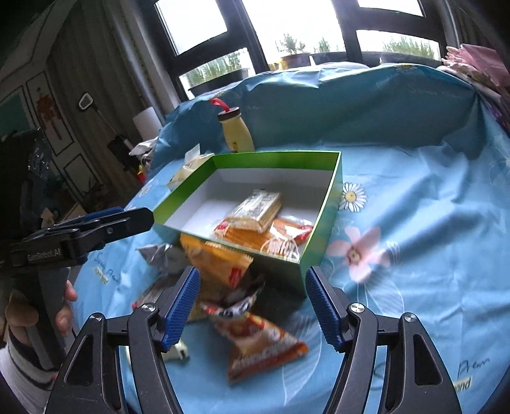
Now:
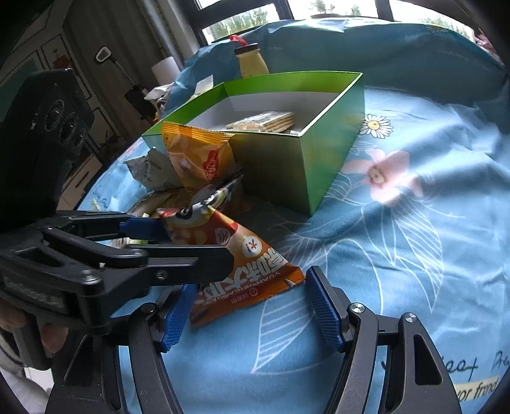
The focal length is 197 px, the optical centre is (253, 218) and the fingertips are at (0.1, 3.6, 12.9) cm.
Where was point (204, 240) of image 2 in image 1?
[240, 330]
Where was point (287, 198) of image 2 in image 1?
[288, 287]
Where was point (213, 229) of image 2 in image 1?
[248, 325]
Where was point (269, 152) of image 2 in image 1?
[275, 265]
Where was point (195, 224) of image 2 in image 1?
[234, 321]
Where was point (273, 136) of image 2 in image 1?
[279, 260]
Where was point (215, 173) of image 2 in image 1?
[239, 283]
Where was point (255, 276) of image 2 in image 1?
[276, 351]
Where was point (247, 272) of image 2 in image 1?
[271, 349]
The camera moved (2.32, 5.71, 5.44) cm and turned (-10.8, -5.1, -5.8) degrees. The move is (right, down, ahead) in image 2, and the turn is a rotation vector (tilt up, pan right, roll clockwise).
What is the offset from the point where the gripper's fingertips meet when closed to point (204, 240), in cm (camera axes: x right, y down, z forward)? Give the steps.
In image 1: (240, 330)
Lens distortion: too large to triangulate
Depth ≈ 11.5 cm
Right of the camera = (x − centre x) × depth / focal length = (204 − 253) × 11.5 / 197 = -2.9 cm
Down from the camera = (y − centre y) × depth / focal length = (240 − 218) × 11.5 / 197 = 1.3 cm
From the fingertips = (right, down, depth) − fingertips = (-2.9, 1.3, 11.5) − (0.1, 3.6, 12.9) = (-3.0, -2.3, -1.4) cm
Is that point where the fingertips would close? no
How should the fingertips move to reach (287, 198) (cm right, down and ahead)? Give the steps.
In image 1: (288, 287)
Lens distortion: too large to triangulate
Depth ≈ 15.5 cm
Right of the camera = (x − centre x) × depth / focal length = (287 − 253) × 15.5 / 197 = 2.7 cm
Down from the camera = (y − centre y) × depth / focal length = (198 − 218) × 15.5 / 197 = -1.6 cm
From the fingertips = (right, down, depth) − fingertips = (2.7, -1.6, 15.5) − (0.1, 3.6, 12.9) = (2.6, -5.2, 2.6) cm
Is that point where the fingertips would close? no
